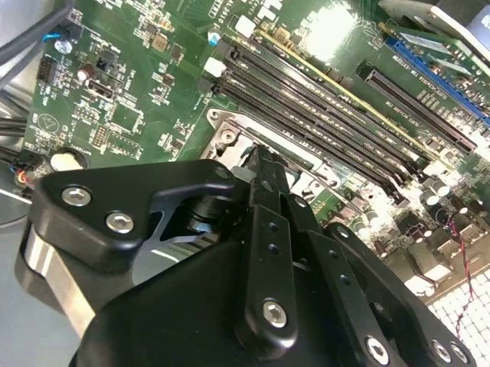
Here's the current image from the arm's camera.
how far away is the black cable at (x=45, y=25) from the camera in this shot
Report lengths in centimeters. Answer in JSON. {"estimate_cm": 13.1}
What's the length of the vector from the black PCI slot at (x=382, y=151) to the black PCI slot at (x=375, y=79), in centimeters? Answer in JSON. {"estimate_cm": 5.1}
